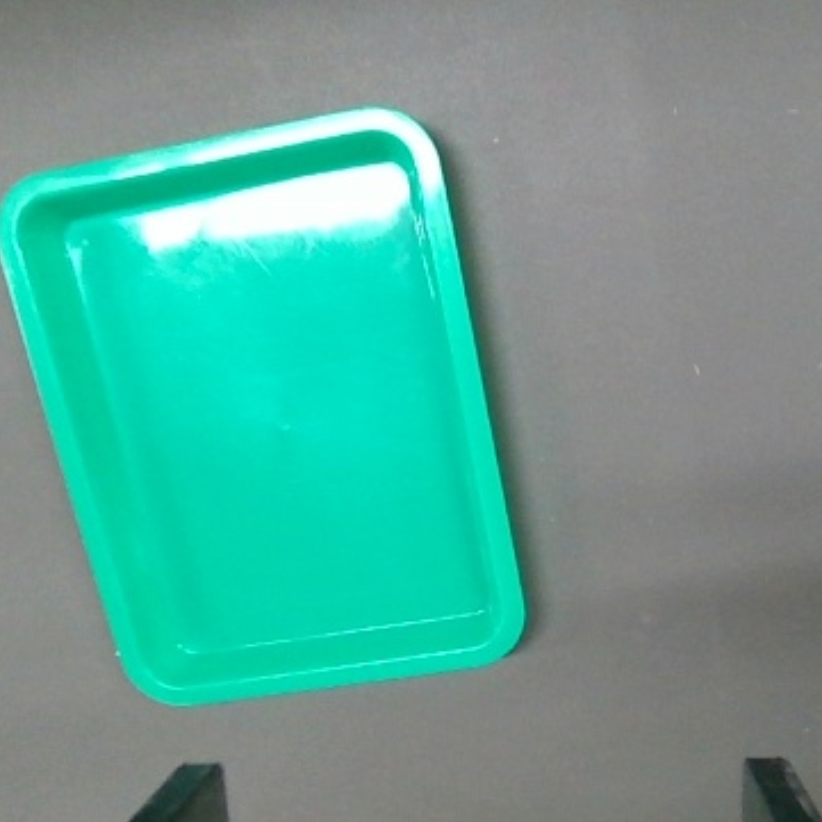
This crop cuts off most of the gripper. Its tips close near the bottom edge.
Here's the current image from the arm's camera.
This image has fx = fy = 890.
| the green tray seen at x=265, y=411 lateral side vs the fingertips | left |
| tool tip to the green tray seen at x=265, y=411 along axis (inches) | 15.4 |
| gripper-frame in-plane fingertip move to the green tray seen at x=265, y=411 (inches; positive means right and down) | -6.4, -2.9 |
